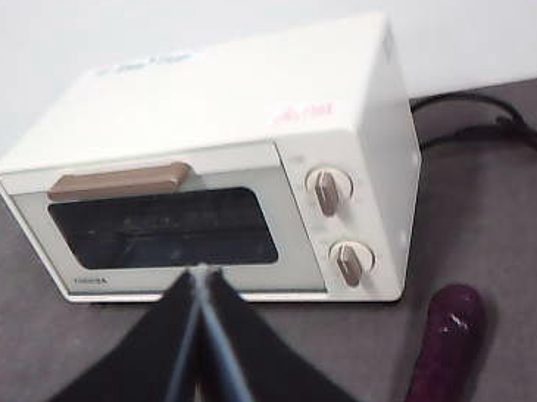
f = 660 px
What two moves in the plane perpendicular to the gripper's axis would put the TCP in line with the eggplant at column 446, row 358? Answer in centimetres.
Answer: right by 17.9 cm, down by 24.6 cm
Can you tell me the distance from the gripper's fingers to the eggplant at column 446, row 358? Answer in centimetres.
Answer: 42.0 cm
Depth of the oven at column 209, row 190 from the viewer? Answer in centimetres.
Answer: 56.5 cm
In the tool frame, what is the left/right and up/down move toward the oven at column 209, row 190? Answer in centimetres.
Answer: right by 0.4 cm, down by 15.9 cm
